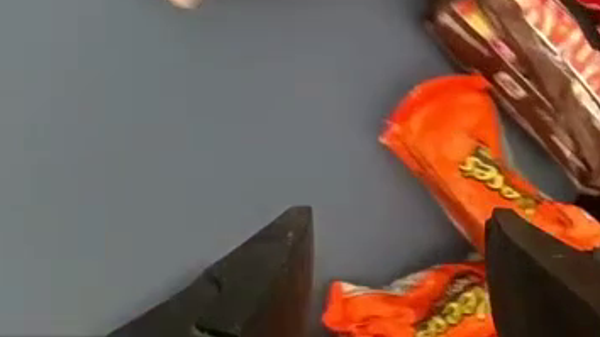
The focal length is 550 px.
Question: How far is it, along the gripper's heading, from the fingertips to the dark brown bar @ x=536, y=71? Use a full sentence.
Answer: Ignoring sideways offset, the dark brown bar @ x=536, y=71 is ahead of the fingertips along the gripper's pointing direction by 57 mm.

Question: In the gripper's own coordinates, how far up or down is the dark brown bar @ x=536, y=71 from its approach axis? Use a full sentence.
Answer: The up/down offset of the dark brown bar @ x=536, y=71 from the tool axis, in the tool frame, is 17 mm up.

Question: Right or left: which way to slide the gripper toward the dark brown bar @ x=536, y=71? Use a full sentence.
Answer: Aligning the TCP with the dark brown bar @ x=536, y=71 requires a shift to the right.

